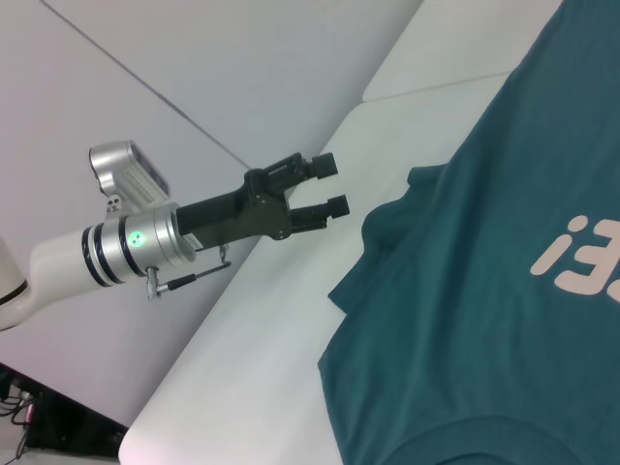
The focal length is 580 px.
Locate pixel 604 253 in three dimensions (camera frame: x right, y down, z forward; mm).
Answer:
(182, 12, 374)

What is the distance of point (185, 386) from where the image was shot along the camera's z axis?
768 millimetres

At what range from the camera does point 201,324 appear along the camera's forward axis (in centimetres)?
86.0

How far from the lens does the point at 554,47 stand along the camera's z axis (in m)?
0.55

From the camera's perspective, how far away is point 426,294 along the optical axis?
1.567 feet

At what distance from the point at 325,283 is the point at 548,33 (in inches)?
13.10

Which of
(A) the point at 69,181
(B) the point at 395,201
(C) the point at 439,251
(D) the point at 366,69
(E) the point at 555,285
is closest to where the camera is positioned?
(E) the point at 555,285

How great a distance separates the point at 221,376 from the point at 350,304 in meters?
0.22

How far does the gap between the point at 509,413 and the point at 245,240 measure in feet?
1.90

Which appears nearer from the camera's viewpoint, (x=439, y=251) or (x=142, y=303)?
(x=439, y=251)

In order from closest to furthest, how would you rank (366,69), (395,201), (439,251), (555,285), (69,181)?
(555,285)
(439,251)
(395,201)
(69,181)
(366,69)

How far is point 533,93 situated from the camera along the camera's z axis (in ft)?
1.75

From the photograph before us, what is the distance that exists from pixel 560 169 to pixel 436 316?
0.15m

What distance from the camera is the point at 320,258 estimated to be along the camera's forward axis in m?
0.68

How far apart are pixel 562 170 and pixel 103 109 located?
0.59m

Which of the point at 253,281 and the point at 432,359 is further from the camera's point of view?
the point at 253,281

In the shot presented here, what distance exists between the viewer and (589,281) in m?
0.37

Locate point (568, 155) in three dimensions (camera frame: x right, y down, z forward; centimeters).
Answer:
(19.3, -6.1, 45.2)

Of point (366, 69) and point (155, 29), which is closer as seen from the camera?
point (155, 29)

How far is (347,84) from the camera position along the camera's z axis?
0.91 metres

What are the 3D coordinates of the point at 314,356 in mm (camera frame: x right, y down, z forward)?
(-1, 118, 567)

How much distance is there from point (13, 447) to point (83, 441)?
0.20 m

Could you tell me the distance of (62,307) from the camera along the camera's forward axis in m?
0.82
